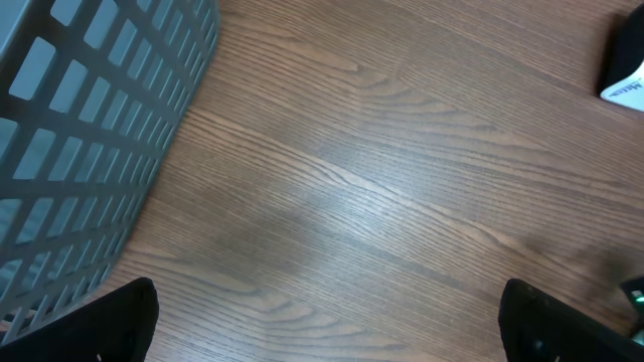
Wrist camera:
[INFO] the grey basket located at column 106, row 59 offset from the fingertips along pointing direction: 4.7 inches
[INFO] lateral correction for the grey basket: Left by 4.7 inches
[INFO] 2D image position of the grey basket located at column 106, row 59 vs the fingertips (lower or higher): Higher
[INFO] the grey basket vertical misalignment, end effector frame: Up by 2.1 inches
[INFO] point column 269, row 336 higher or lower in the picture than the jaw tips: Lower
